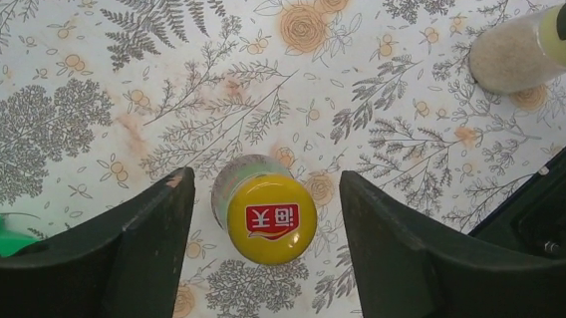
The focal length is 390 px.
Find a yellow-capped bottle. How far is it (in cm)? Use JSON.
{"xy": [265, 210], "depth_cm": 13.8}
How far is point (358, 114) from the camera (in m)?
0.34
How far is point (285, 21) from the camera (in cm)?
34.2
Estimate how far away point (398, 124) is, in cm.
34.6
